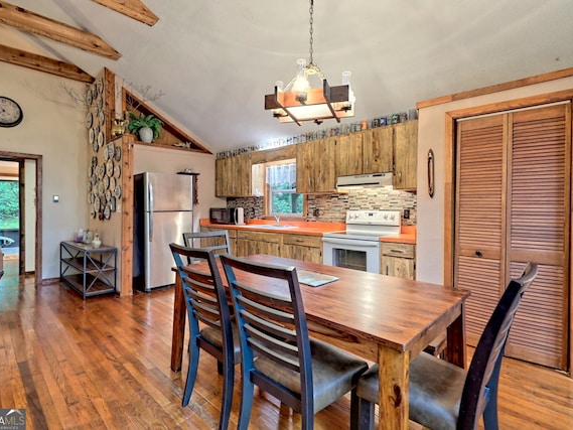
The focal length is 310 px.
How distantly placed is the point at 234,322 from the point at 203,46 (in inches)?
124

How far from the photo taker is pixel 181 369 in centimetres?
226

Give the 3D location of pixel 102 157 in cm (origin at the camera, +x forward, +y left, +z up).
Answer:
(457, 274, 85)

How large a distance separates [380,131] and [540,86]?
146 cm

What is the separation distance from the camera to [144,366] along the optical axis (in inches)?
90.4

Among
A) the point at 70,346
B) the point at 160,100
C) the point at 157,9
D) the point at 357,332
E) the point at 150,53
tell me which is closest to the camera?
the point at 357,332

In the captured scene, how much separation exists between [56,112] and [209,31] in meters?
3.24

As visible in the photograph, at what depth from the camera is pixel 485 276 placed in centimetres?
252

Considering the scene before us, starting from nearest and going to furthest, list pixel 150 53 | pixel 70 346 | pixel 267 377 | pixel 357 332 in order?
1. pixel 357 332
2. pixel 267 377
3. pixel 70 346
4. pixel 150 53

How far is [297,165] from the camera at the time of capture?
14.4 feet

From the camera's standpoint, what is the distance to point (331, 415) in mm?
1781

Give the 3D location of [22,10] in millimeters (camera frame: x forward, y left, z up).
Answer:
(3772, 3241, 2511)

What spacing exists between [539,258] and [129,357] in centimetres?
320

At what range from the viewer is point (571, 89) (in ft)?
6.93

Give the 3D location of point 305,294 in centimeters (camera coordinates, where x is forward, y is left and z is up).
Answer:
(159, -10, -41)

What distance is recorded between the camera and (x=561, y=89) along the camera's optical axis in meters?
2.15

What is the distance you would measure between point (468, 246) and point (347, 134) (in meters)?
1.89

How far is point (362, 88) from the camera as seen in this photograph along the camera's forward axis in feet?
10.9

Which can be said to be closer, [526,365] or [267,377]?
[267,377]

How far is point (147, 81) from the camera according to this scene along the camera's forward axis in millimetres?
4588

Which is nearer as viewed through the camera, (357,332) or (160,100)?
(357,332)

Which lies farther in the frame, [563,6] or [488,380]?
[563,6]

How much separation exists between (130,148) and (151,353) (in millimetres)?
2712
